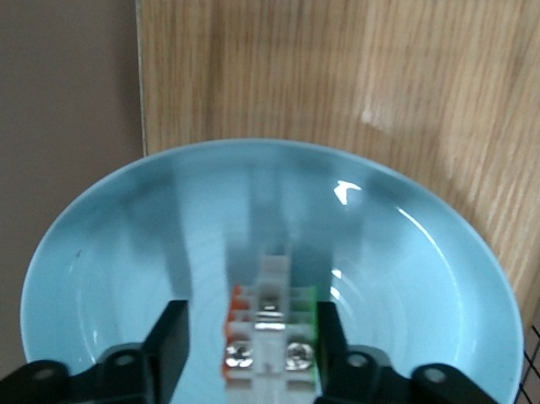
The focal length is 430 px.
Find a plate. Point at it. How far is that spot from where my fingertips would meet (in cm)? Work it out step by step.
Where the fingertips would meet: pixel (250, 339), depth ≈ 16.4 cm
Plate: pixel (177, 226), depth ≈ 15.5 cm
Forward = object depth - fingertip depth = 15.5 - 16.4 = -0.9 cm
Right of the fingertips ≈ -2.6 cm
Down from the fingertips ≈ -4.5 cm
Total distance = √(forward² + right² + down²) = √((-0.9)² + (-2.6)² + (-4.5)²) = 5.3 cm
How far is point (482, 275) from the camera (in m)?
0.14
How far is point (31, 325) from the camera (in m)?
0.16
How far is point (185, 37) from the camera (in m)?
0.14
